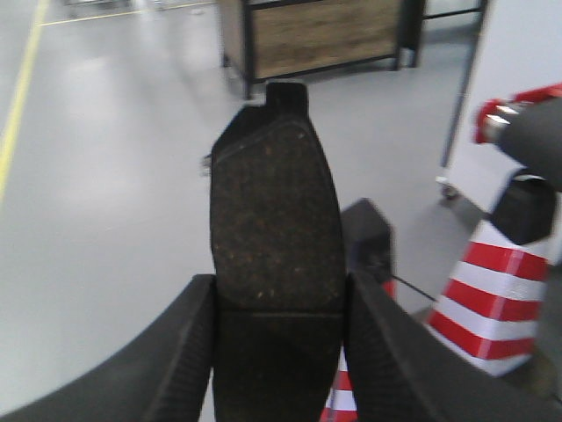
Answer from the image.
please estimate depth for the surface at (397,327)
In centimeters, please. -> 9.0 cm.
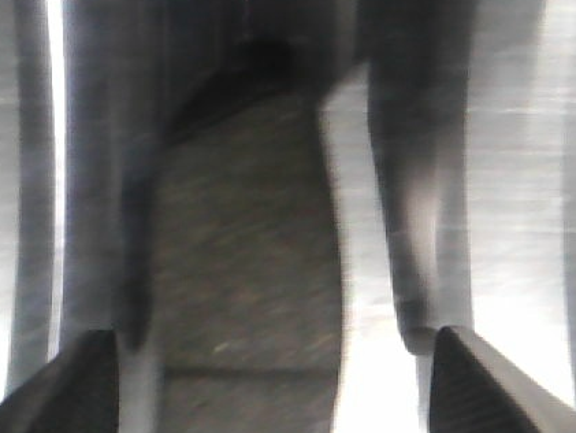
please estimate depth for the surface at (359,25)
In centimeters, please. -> 12.5 cm.
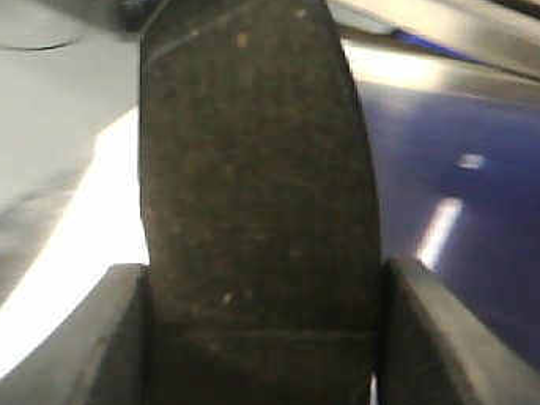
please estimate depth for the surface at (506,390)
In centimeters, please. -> 8.4 cm.
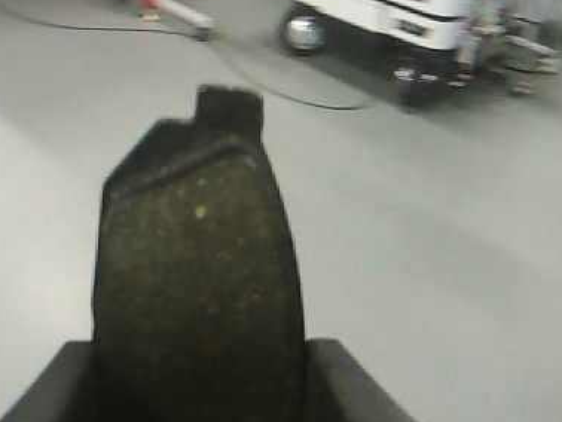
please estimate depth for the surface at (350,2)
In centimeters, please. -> 245.0 cm.
